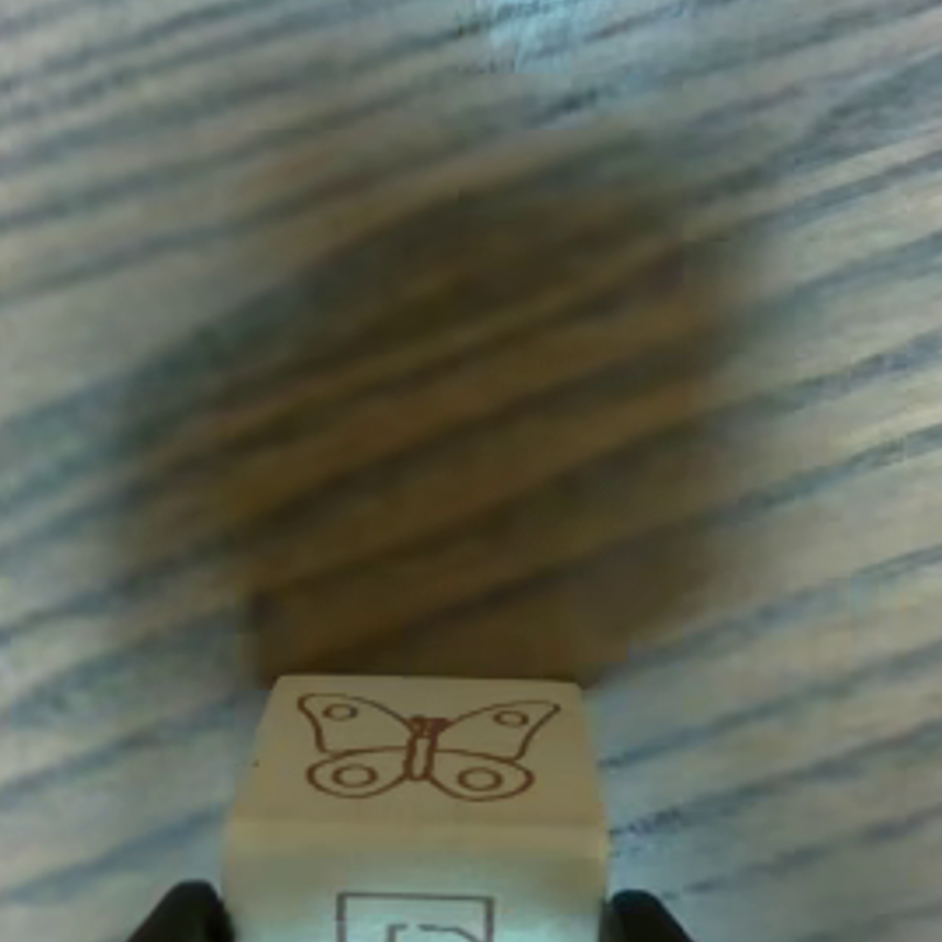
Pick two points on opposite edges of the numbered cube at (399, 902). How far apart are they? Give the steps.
True size ≈ 2.8 cm
Opposite edges: (224, 897), (595, 908)
Size in pixels = sqrt((595 - 224)^2 + (908 - 897)^2) = 371 px
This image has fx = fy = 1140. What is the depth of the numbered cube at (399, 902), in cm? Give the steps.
Distance from the camera = focal length * true size / size in pixels = 1140 * 2.8 / 371 = 8.6 cm
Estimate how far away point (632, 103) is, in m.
0.100
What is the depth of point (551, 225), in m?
0.103
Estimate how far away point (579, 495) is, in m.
0.110
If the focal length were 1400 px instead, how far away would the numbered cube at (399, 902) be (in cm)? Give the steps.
Distance from the camera = focal length * true size / size in pixels = 1400 * 2.8 / 371 = 10.6 cm
